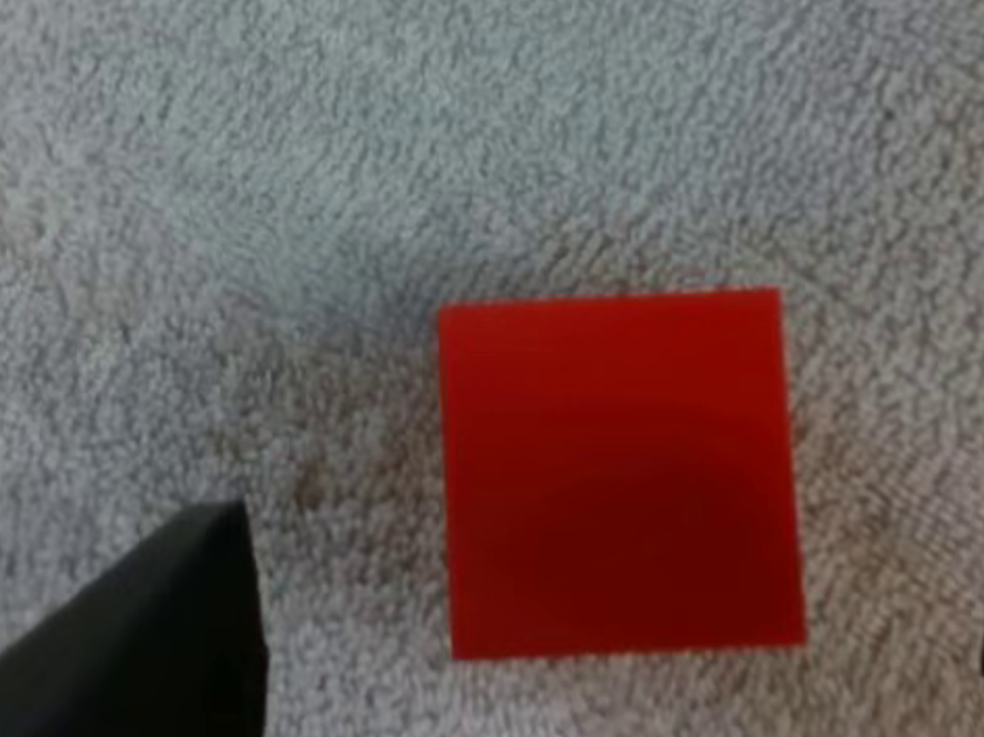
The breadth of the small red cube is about 4 cm.
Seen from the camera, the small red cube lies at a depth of 14 cm.
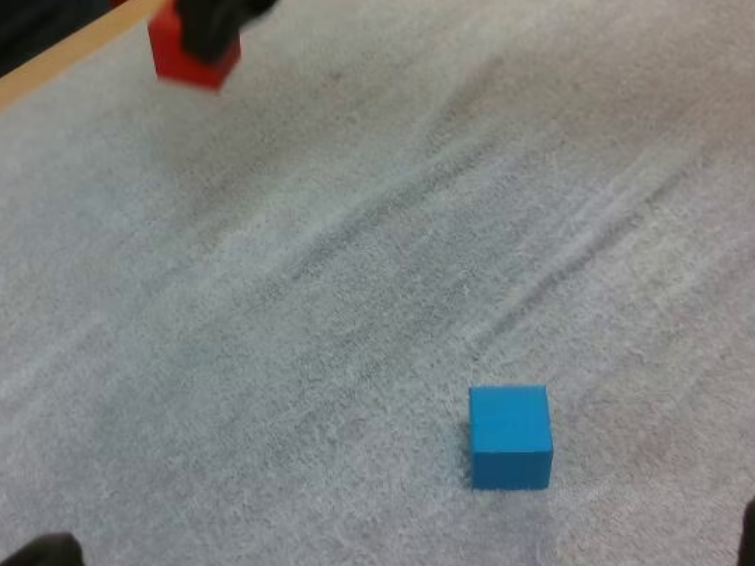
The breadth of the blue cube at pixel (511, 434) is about 4 cm.
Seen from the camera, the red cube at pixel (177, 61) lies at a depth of 50 cm.
